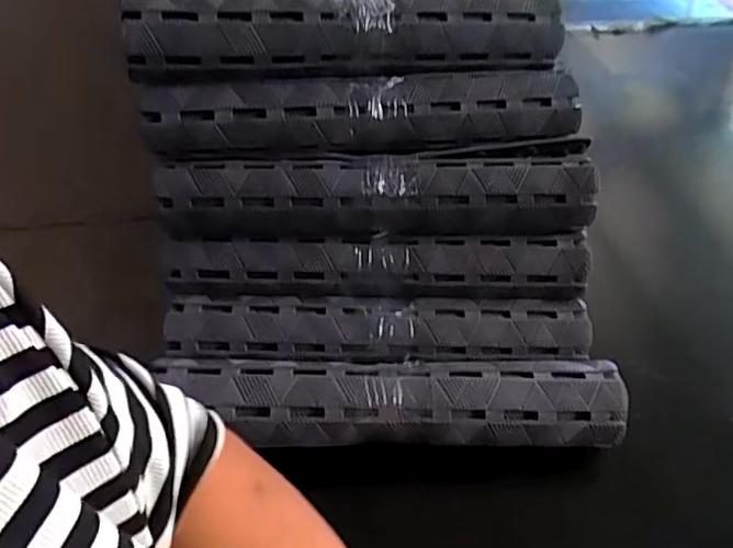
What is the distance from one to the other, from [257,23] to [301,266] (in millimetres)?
220

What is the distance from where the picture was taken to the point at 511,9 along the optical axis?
23.24 inches

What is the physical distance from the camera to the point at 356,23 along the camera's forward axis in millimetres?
540

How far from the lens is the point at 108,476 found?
0.240 metres

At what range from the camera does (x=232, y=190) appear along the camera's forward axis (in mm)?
567

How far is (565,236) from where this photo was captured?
599mm

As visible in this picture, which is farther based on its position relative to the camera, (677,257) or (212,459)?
(677,257)

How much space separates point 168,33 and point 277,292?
0.245m

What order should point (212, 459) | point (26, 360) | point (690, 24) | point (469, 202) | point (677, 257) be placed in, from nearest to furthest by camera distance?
1. point (26, 360)
2. point (212, 459)
3. point (469, 202)
4. point (677, 257)
5. point (690, 24)

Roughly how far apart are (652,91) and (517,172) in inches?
25.17

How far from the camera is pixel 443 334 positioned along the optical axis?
1.940 feet

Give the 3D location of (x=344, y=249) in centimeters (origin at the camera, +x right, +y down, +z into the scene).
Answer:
(-2.1, -2.3, 59.8)

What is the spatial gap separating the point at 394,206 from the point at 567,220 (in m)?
0.163

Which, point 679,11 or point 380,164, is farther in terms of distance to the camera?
point 679,11

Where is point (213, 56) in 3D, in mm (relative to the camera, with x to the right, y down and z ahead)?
(-132, -187, 542)

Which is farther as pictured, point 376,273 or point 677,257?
point 677,257

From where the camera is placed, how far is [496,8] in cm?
58.6

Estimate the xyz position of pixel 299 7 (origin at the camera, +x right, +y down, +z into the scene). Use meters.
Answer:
(-0.059, -0.233, 0.550)

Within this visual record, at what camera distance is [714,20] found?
1.258 metres

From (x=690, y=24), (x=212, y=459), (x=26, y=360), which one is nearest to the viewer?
(x=26, y=360)

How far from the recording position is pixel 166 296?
1.972 ft

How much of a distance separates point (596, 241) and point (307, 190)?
0.614 metres

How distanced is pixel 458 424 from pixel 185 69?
0.377 metres
